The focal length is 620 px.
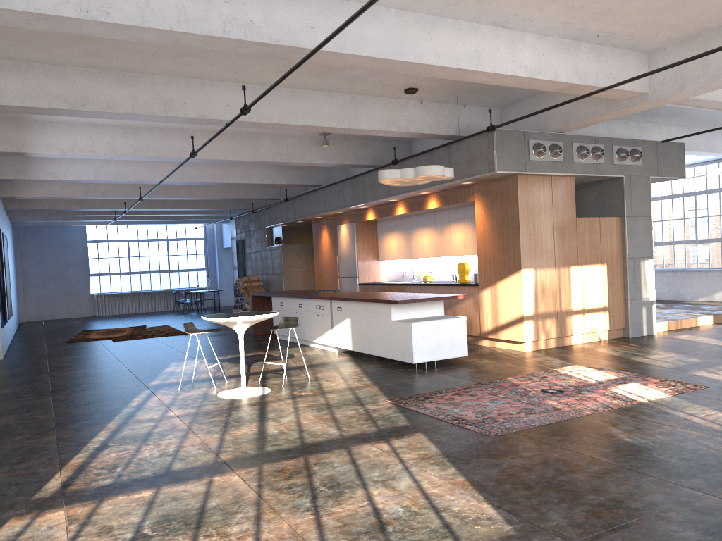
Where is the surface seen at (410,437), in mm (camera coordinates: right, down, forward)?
(188, 1279, 5193)

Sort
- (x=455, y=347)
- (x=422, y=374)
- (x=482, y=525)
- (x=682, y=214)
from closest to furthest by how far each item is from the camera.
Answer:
(x=482, y=525) → (x=422, y=374) → (x=455, y=347) → (x=682, y=214)

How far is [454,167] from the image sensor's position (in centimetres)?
999

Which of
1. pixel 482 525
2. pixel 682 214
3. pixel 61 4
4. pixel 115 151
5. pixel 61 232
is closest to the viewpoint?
pixel 482 525

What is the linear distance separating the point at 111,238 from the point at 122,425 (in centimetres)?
2092

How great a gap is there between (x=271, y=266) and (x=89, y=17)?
528 inches

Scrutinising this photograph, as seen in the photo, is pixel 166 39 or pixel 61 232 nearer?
pixel 166 39

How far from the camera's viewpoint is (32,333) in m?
17.8

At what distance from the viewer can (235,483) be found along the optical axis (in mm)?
4292

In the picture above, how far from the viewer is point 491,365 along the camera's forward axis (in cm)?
847

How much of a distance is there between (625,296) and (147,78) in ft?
26.4

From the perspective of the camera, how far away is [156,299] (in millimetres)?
25554

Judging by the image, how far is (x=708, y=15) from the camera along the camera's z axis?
22.2ft

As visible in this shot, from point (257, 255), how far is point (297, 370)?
1088cm

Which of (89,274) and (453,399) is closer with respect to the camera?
(453,399)

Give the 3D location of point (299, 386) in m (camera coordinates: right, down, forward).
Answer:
(-1.09, 1.26, 7.72)

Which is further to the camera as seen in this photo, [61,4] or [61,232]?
[61,232]

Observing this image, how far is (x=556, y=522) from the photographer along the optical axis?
3.40 metres

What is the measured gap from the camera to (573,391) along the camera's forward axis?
658 cm

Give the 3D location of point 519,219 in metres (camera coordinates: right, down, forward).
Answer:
(1.99, -0.98, 9.44)

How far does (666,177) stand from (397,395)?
701 cm

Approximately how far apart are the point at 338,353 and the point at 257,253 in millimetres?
9514

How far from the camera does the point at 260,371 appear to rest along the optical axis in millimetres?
9002
